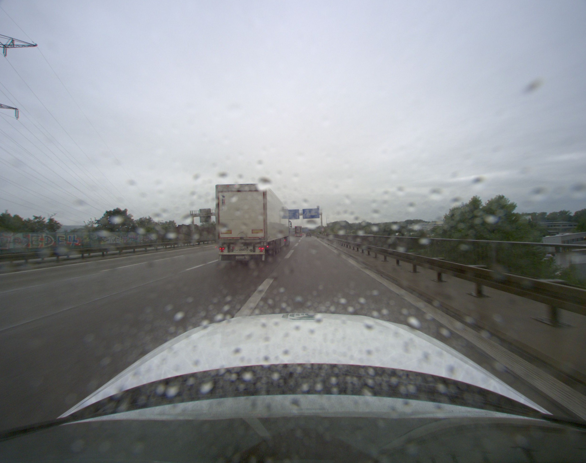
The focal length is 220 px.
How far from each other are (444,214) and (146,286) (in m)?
39.8

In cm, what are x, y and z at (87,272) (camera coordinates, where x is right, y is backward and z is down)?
(-906, -949, 180)

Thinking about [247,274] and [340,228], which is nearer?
[247,274]

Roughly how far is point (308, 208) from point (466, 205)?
169 feet

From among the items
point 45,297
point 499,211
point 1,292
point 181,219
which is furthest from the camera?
point 499,211

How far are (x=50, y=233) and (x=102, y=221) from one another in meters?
18.0

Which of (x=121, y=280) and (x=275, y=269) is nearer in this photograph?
(x=121, y=280)

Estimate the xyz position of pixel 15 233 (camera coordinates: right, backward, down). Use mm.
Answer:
(-32755, -25537, 402)

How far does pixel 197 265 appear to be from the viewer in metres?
9.80

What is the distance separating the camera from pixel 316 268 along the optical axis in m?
9.18

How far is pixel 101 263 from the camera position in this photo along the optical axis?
12.6 metres

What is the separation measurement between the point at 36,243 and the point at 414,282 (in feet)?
137

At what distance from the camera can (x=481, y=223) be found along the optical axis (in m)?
27.7

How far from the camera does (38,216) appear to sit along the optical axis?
3512cm

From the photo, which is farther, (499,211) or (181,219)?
(499,211)

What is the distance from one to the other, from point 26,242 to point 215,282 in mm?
35974

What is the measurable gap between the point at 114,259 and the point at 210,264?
30.3 ft

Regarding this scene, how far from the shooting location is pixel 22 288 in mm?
6600

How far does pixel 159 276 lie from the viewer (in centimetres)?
812

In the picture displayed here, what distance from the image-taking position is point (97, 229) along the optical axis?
44.9 meters

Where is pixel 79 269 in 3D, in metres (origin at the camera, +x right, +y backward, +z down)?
(-10.06, -10.15, 1.81)

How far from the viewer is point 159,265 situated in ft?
36.8

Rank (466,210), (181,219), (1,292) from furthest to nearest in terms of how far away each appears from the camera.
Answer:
(466,210) > (181,219) > (1,292)
